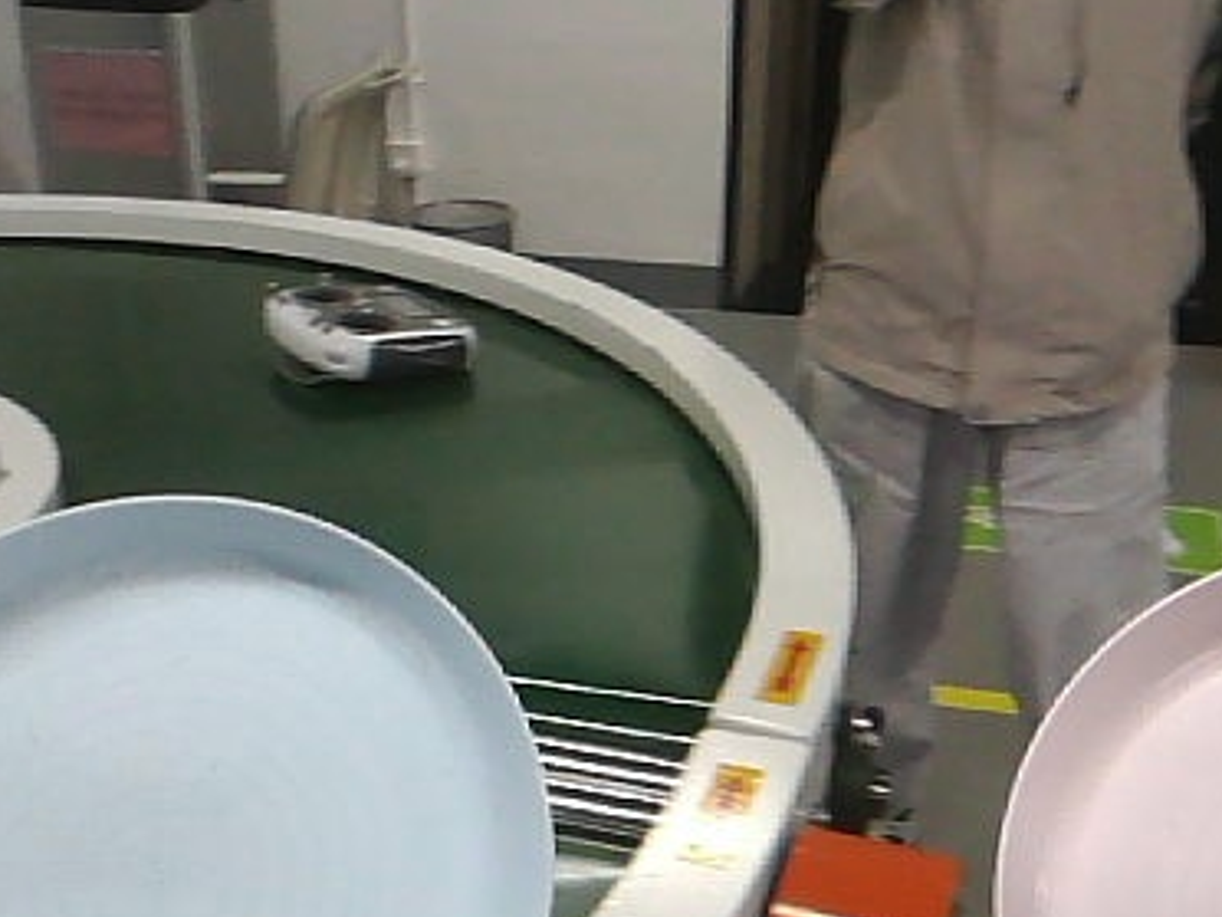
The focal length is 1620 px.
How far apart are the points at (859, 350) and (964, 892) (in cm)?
93.1
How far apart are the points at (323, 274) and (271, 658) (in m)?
1.424
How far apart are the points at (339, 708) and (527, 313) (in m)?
1.245
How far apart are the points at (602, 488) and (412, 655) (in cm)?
84.9
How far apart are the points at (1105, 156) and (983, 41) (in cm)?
14.9
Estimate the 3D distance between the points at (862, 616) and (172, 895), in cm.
64.3
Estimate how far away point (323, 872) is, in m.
0.392
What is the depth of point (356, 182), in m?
2.312
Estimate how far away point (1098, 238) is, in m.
1.454
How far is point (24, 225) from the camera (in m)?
1.842
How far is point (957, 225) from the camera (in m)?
1.486
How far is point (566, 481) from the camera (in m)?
1.277
